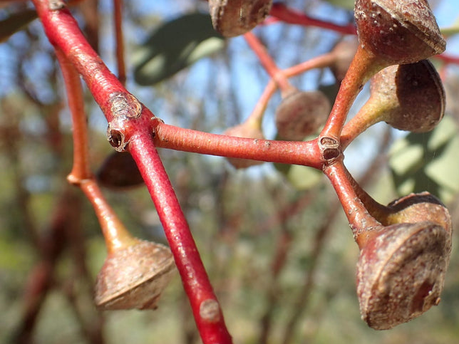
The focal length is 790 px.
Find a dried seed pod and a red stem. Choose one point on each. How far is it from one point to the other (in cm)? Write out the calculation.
Dried seed pod: pixel (396, 251), depth ≈ 11.2 cm
Red stem: pixel (184, 253), depth ≈ 11.2 cm
Offset in the image plane ≈ 3.0 cm
Depth offset = 11.2 − 11.2 = 0.0 cm
Distance = √(offset in the image plane² + depth offset²) = √(3.0² + 0.0²) = 3.0 cm
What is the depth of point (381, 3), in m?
0.126
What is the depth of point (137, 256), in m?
0.142
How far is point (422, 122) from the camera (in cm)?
14.7
